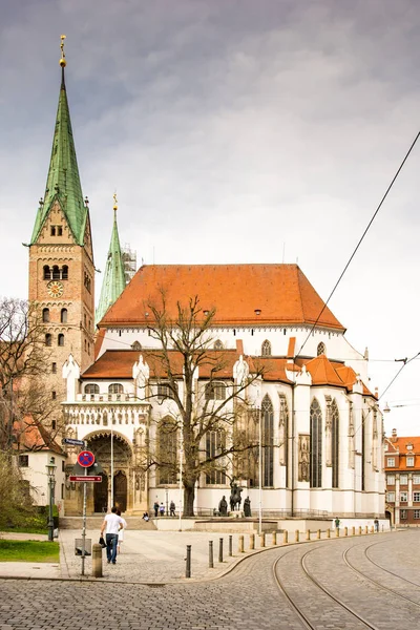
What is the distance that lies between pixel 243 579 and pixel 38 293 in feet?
172

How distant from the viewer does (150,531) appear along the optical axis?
48062 millimetres

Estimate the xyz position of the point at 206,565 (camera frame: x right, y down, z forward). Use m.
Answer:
(-0.09, 6.39, 23.95)

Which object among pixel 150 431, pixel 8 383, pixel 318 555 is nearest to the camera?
pixel 318 555

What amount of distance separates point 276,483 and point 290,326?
13.0 meters

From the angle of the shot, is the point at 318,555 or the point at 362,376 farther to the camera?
the point at 362,376

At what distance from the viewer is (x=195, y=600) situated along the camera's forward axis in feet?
52.1

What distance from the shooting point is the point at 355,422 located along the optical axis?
231 feet

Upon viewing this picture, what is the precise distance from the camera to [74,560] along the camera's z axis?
985 inches

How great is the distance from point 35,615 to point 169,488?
5129 cm

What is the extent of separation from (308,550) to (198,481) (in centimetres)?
3047

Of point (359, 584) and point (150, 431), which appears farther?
point (150, 431)

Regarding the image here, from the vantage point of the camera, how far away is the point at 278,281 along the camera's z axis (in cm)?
7606

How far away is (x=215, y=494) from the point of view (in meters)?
64.6

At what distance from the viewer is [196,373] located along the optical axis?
6719 centimetres

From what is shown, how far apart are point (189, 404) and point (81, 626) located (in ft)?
138

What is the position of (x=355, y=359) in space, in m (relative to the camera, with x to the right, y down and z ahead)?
(11.68, 3.58, 75.38)

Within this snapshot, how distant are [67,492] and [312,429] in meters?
18.6

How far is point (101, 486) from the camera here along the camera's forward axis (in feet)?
213

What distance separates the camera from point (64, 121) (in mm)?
73062

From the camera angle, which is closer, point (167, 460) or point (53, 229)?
point (167, 460)

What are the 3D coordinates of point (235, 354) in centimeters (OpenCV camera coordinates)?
(195, 298, 7100)

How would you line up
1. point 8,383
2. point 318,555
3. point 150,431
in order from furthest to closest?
1. point 150,431
2. point 8,383
3. point 318,555
